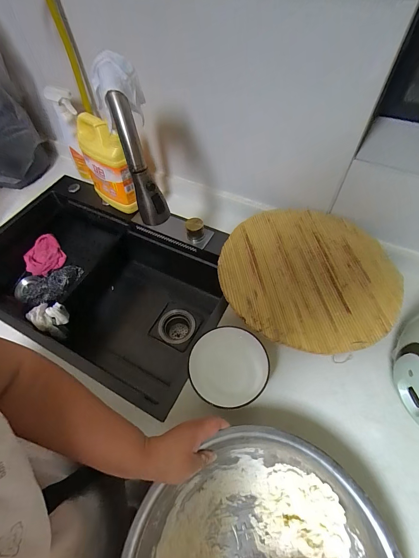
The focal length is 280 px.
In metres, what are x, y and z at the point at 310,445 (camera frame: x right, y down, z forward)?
(0.139, 0.230, 0.379)

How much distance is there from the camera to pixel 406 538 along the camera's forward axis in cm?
39.8

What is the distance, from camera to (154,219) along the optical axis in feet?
1.57

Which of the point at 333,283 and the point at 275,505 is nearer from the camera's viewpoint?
the point at 275,505

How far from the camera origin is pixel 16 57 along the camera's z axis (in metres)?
0.77

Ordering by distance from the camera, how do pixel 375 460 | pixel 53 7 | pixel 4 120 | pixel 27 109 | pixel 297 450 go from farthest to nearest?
pixel 27 109 → pixel 4 120 → pixel 53 7 → pixel 375 460 → pixel 297 450

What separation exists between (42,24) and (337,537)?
112.4cm

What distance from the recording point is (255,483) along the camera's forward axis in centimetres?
42.7

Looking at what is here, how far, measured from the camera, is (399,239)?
0.61 m

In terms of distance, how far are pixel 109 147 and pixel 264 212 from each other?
405 mm

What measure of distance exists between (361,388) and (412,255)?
0.33 meters

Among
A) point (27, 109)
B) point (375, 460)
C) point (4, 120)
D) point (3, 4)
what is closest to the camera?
point (375, 460)

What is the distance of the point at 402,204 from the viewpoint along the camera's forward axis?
574 mm

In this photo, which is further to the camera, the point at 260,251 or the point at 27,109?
the point at 27,109

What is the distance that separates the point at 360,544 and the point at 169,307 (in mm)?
639

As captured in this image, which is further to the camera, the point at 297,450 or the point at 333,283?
the point at 333,283

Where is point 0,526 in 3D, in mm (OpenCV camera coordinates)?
(-160, 189, 211)

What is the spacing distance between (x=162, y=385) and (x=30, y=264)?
0.54 metres

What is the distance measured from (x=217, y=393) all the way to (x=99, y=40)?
797 mm

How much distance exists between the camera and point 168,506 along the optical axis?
38.4 centimetres

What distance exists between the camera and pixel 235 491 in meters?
0.43

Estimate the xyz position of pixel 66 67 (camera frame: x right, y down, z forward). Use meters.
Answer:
(-0.363, -0.538, 0.700)

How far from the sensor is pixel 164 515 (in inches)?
14.84
